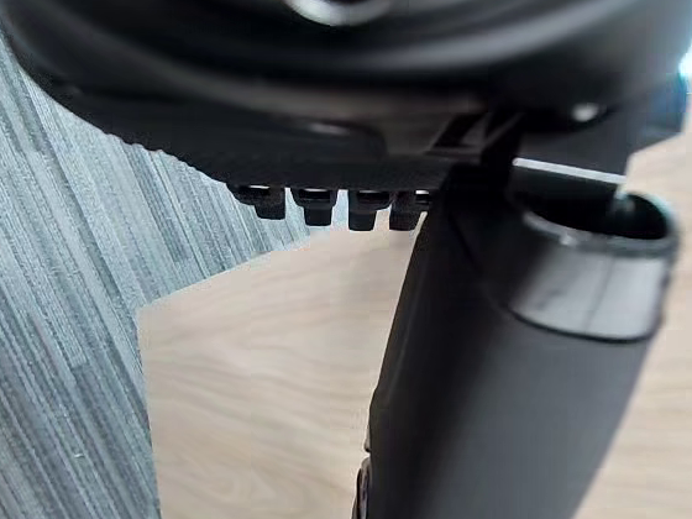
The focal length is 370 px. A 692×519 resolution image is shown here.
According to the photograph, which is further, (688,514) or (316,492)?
(316,492)

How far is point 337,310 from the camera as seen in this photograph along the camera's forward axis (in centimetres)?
21.3

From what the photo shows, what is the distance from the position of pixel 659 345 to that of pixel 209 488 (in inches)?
15.62

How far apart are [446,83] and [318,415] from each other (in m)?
0.228

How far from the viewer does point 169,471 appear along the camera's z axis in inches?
17.23

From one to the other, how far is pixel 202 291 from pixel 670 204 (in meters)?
0.325

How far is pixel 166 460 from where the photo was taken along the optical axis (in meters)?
0.441

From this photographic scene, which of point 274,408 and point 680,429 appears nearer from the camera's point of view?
point 680,429

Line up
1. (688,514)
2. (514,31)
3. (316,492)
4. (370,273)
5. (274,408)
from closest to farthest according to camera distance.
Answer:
1. (514,31)
2. (688,514)
3. (370,273)
4. (316,492)
5. (274,408)

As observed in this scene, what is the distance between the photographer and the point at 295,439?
0.253 m

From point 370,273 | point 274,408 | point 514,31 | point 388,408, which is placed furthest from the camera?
point 274,408

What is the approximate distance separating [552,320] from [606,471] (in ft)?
0.397

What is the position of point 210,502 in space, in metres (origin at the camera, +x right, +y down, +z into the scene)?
(-0.136, 0.244, 0.361)

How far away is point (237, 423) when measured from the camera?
1.012 ft

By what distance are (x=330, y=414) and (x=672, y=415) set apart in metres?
0.167

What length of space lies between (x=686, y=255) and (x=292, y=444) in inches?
9.59

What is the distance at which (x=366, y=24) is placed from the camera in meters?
0.040

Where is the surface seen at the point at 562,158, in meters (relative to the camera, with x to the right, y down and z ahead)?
(0.028, -0.013, 0.048)

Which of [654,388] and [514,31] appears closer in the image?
[514,31]

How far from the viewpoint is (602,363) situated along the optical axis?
0.045m

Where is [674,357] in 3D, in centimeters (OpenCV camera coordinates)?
(9.8, 2.9, 10.8)

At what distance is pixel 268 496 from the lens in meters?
0.286

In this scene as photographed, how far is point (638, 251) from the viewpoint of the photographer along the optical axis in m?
0.042
